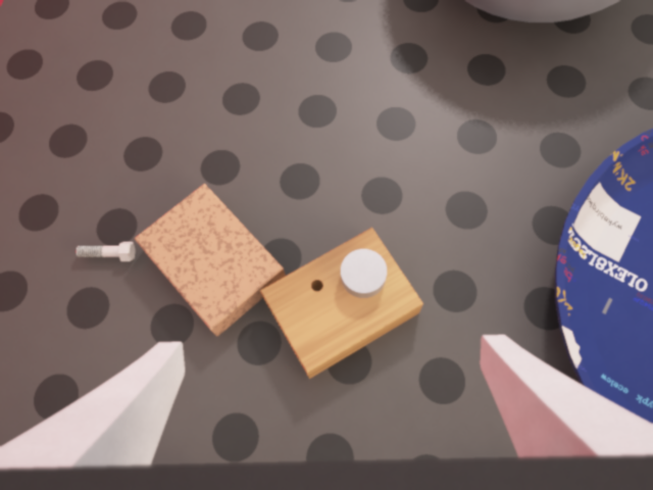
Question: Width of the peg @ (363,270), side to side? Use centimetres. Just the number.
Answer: 2

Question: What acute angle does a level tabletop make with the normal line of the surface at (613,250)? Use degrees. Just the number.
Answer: 90

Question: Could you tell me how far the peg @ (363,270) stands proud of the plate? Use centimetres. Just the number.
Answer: 1

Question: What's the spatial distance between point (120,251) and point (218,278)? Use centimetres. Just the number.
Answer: 6

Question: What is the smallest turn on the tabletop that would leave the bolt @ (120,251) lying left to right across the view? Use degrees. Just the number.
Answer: 1

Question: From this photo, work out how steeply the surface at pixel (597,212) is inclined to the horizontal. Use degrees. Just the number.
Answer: 32

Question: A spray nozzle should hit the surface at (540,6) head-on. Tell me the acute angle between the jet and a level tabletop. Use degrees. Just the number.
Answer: 9

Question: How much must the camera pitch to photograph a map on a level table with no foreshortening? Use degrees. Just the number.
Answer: 21

